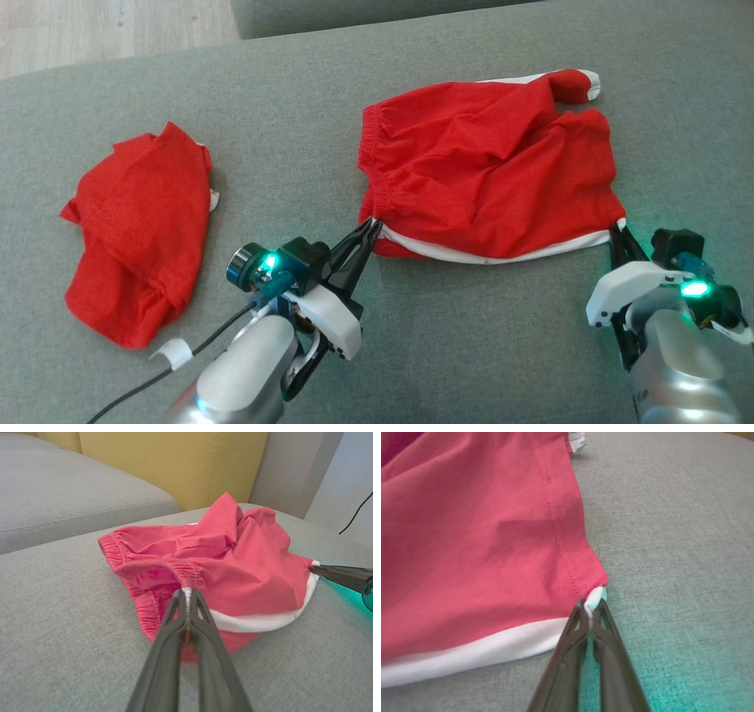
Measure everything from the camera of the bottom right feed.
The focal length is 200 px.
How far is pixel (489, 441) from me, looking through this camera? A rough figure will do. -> 12 centimetres.
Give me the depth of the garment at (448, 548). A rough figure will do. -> 11 centimetres.
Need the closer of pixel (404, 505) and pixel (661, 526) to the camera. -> Pixel (404, 505).
